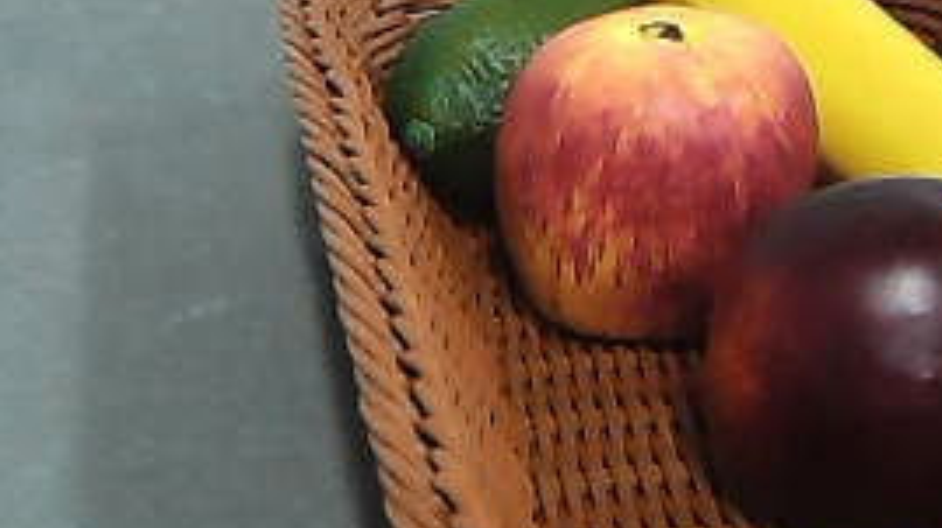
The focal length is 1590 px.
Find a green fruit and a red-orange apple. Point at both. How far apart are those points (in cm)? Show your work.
Green fruit: at (449, 85), depth ≈ 38.9 cm
Red-orange apple: at (660, 131), depth ≈ 32.2 cm
Difference across the image ≈ 4.1 cm
Depth difference = 38.9 - 32.2 = 6.7 cm
Total distance = √(difference across the image² + depth difference²) = √(4.1² + 6.7²) = 7.9 cm
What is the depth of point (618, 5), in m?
0.400
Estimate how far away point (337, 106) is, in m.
0.358
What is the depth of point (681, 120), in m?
0.322
